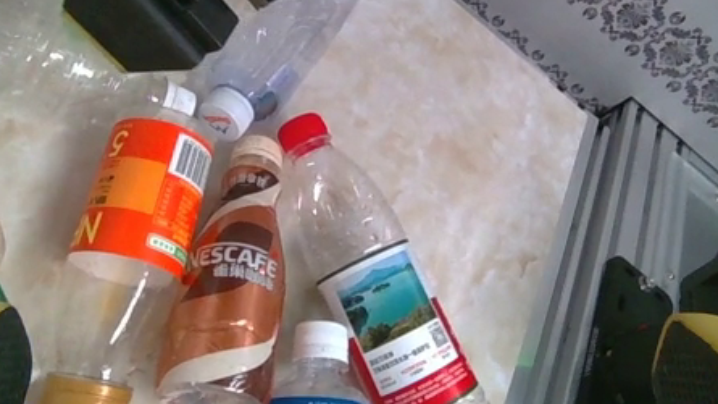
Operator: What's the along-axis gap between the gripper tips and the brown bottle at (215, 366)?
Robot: 14.2 centimetres
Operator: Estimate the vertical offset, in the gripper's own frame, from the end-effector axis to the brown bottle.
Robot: 16.4 centimetres down
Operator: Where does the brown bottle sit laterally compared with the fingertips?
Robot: 5.8 centimetres to the left
